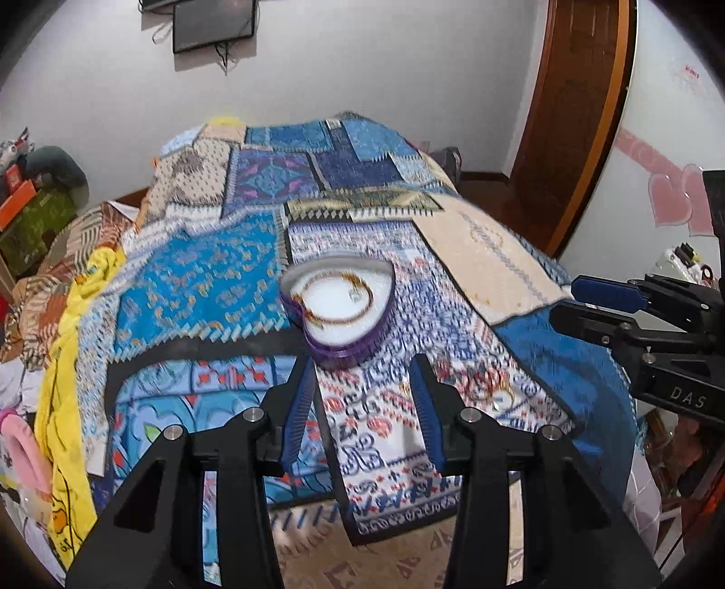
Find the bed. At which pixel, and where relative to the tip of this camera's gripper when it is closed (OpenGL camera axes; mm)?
(480, 236), offset (172, 117, -248)

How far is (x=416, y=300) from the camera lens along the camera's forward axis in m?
0.269

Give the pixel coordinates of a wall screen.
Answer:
(212, 20)

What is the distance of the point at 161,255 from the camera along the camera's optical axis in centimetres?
31.1

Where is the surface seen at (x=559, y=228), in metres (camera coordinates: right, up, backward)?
(0.914, 0.298, -1.039)

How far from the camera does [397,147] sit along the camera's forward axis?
0.721 metres

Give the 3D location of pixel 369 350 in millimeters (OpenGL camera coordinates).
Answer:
(5, -45, -210)

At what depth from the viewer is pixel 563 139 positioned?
1285 millimetres

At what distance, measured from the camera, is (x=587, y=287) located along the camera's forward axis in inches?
5.55

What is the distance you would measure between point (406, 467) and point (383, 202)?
13.88 inches

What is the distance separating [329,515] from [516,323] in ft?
0.791

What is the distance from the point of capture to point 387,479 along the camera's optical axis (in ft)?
0.488

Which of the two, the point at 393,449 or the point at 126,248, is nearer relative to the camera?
the point at 393,449

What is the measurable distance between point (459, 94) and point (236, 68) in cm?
133.0

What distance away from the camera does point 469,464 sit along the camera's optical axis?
0.055m

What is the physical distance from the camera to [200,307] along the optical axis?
23.7 cm

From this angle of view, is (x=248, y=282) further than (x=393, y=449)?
Yes

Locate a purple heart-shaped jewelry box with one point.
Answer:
(337,308)

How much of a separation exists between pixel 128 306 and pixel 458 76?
192.2 cm

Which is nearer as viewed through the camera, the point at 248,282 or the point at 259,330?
the point at 259,330

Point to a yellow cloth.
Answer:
[68, 362]

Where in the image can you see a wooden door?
[576, 113]
